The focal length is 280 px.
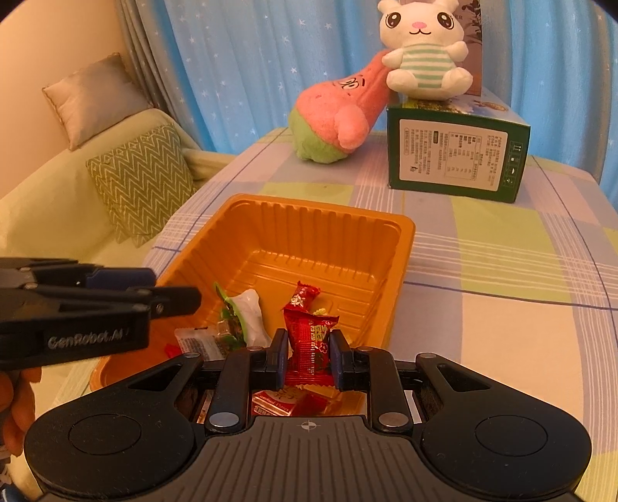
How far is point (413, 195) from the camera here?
394 mm

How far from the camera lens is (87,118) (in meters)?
0.840

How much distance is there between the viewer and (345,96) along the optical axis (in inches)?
16.70

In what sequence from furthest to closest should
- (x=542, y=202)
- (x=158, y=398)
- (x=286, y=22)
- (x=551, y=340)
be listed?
(x=286, y=22) → (x=542, y=202) → (x=551, y=340) → (x=158, y=398)

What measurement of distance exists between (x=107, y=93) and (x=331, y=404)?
4.761ft

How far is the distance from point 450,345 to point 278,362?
0.203 meters

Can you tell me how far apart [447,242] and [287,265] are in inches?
7.70

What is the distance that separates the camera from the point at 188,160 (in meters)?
1.154

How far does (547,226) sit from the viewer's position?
31.0 centimetres

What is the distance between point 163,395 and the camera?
0.062 metres

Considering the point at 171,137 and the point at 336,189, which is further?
the point at 171,137

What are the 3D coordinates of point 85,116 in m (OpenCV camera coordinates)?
(-0.951, -0.644, 0.832)

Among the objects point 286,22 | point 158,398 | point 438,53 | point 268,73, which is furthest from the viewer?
point 268,73

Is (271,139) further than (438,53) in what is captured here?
Yes

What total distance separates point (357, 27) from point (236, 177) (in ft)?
1.772

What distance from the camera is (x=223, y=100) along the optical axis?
1.015 meters

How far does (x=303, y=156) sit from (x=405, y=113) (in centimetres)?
22.1

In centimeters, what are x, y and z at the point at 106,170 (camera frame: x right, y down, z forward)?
(-75.1, -36.4, 84.4)

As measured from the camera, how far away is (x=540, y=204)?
0.343 meters

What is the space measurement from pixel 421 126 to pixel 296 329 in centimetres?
32.5

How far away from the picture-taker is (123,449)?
1.60 inches

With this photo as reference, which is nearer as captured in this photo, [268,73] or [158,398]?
[158,398]

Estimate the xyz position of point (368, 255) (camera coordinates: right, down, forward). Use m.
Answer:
(0.063, -0.013, 0.297)
